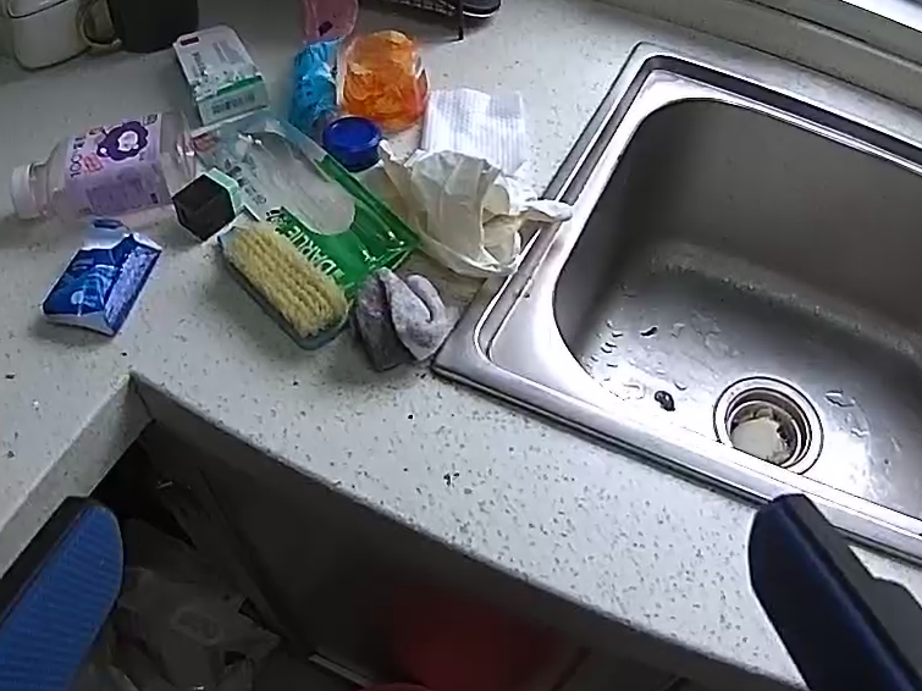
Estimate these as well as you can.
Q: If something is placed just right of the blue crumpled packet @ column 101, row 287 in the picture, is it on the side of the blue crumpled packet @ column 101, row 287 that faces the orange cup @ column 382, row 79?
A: Yes.
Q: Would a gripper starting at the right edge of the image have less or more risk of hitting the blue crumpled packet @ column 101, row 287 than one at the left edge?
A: Less.
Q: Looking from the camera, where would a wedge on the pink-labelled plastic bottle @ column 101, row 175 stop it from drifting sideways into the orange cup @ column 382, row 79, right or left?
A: Right.
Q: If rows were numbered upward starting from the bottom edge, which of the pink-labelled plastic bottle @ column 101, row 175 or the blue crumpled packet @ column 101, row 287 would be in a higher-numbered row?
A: The pink-labelled plastic bottle.
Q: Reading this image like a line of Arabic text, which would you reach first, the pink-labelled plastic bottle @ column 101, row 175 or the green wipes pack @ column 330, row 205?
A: The green wipes pack.
